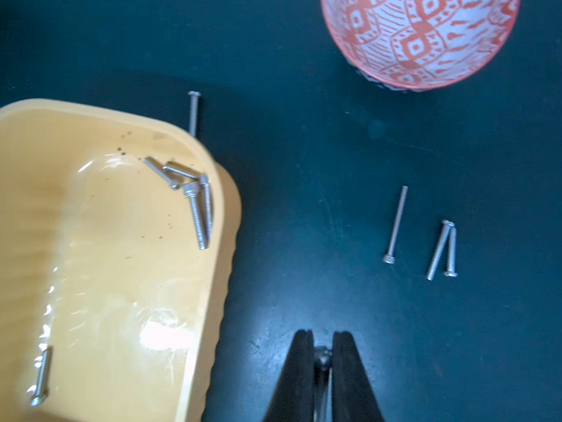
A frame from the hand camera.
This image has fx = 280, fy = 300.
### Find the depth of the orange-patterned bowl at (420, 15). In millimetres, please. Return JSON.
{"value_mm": 189}

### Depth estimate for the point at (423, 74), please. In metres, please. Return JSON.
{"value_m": 0.182}

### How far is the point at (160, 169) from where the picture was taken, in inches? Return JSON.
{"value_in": 9.2}

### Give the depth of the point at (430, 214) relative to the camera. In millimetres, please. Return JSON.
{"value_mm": 200}

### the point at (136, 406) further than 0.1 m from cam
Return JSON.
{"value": true}

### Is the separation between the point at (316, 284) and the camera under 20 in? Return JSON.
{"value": true}

